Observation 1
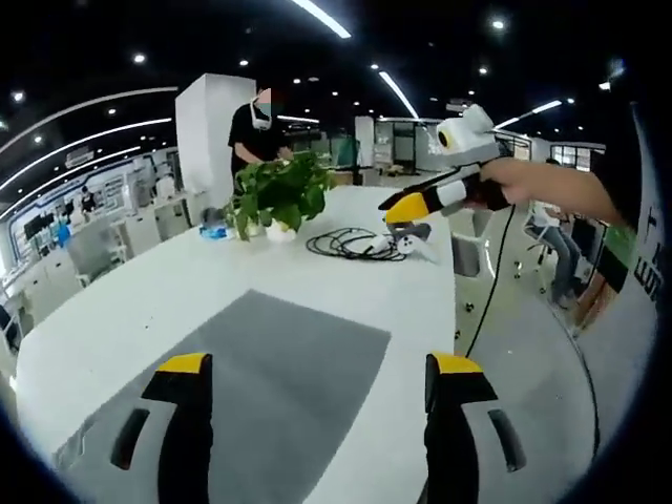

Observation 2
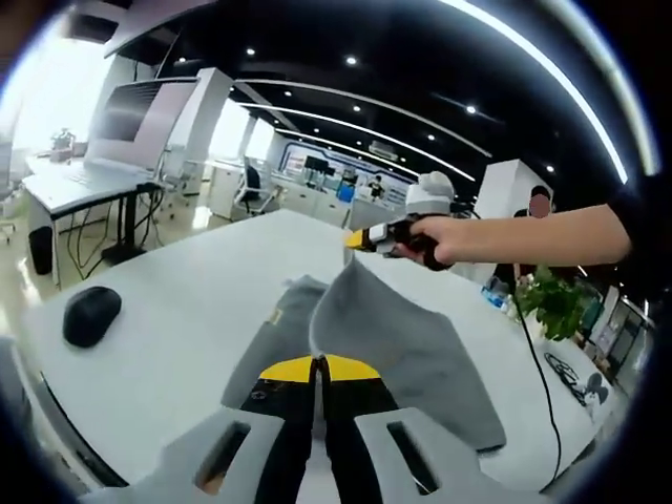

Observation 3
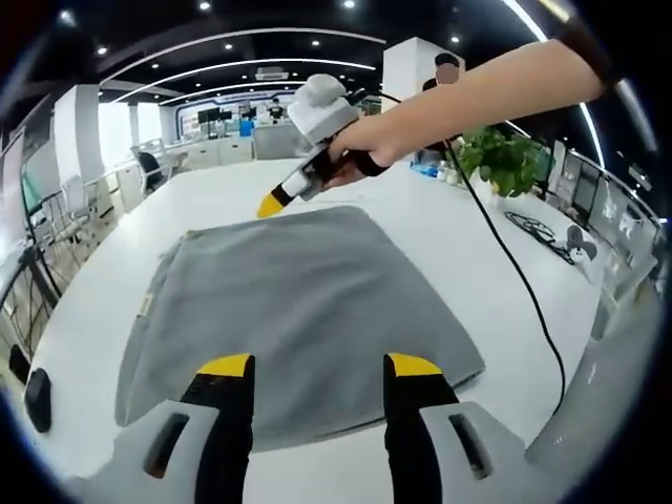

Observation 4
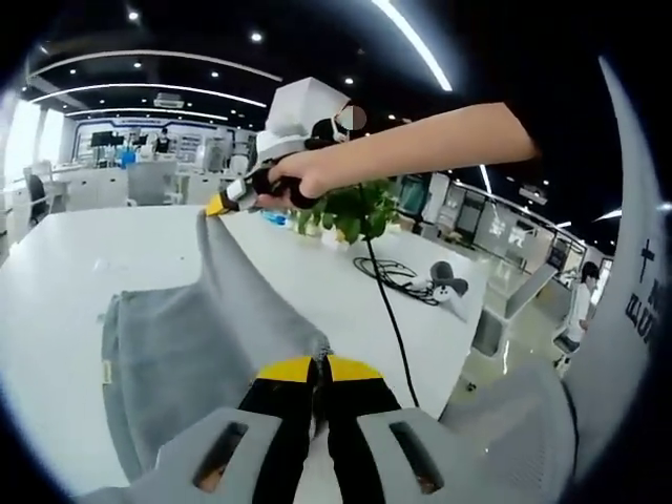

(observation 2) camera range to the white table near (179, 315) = 23 centimeters
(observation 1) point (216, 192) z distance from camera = 283 centimeters
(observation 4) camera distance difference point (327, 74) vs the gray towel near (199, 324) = 255 centimeters
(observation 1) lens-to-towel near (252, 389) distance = 27 centimeters
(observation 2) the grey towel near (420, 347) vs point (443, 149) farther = point (443, 149)
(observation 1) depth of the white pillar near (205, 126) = 244 centimeters
